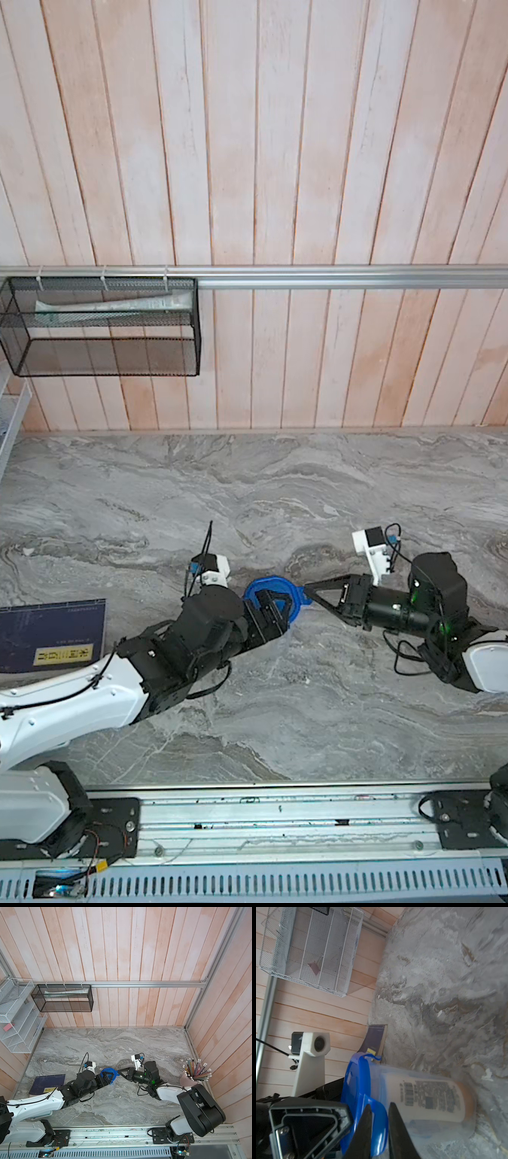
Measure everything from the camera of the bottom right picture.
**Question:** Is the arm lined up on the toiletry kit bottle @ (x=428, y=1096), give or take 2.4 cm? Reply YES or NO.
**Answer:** NO.

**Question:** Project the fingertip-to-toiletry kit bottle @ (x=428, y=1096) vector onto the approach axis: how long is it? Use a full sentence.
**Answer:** Along the tool axis, the toiletry kit bottle @ (x=428, y=1096) sits beyond the tool tip by 3.4 cm.

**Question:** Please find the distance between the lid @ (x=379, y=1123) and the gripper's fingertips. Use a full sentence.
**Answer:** The lid @ (x=379, y=1123) lies roughly 1.0 cm from the fingertips.

